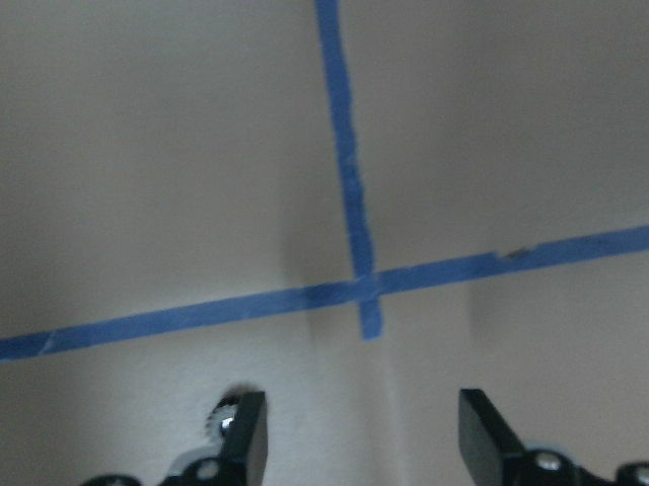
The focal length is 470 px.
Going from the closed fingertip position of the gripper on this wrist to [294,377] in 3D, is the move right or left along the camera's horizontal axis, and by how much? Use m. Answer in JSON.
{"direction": "left", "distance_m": 0.025}

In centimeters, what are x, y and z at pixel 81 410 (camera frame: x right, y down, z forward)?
(-10.6, 7.3, 20.4)

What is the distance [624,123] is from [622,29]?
38 millimetres

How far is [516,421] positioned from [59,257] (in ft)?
0.617

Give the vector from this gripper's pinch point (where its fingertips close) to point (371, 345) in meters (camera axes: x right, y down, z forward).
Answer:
(0.007, -0.014, 0.039)

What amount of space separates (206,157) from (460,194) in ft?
0.353

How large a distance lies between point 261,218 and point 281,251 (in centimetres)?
1.6

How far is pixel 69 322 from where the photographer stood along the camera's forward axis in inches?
8.00

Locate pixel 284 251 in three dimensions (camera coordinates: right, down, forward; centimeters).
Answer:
(-1.8, 0.4, 19.9)

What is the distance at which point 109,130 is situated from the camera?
0.200 meters

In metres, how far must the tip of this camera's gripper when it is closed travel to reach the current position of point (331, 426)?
0.047

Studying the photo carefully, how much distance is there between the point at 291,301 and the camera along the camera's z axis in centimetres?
19.9

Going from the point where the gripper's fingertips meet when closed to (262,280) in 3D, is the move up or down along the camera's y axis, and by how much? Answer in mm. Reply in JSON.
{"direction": "up", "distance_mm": 42}

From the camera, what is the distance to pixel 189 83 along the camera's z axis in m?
0.198

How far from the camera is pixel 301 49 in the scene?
0.196 meters

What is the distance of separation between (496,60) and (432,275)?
9.3 cm

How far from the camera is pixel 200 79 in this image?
0.198 meters

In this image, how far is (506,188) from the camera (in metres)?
0.195

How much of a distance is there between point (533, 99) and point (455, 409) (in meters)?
0.133

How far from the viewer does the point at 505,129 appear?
0.194m

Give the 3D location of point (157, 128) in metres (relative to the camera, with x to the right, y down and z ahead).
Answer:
(-0.071, -0.049, 0.199)

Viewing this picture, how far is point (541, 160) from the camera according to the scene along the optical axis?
0.194 meters
